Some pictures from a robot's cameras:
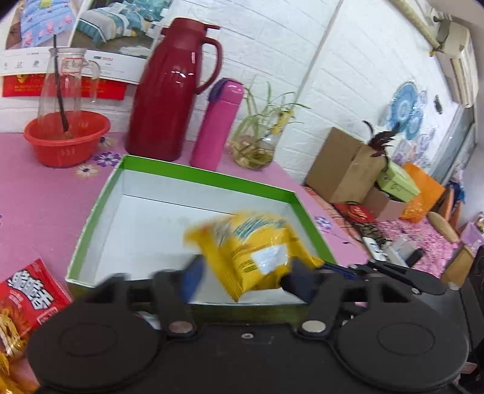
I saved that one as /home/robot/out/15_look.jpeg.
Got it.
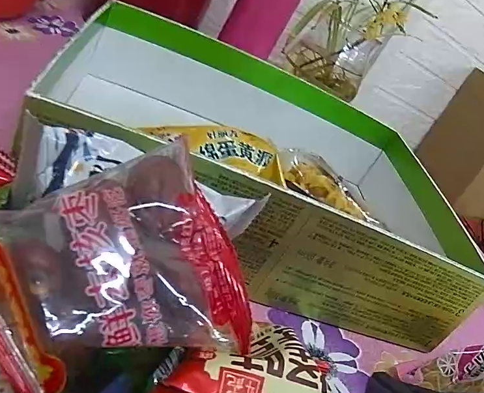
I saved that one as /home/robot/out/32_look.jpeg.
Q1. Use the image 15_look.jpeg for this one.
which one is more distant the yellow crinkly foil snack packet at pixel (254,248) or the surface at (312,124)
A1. surface at (312,124)

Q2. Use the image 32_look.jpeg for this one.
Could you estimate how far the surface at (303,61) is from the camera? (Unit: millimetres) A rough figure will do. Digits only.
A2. 616

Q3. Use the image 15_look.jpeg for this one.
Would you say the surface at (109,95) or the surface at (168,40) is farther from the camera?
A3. surface at (109,95)

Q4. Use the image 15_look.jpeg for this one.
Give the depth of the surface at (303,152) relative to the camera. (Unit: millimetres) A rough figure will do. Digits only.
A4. 778

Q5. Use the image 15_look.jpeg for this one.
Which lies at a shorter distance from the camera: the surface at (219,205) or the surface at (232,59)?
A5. surface at (219,205)

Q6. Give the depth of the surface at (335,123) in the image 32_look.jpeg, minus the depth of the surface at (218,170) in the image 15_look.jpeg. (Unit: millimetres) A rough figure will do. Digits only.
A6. -74

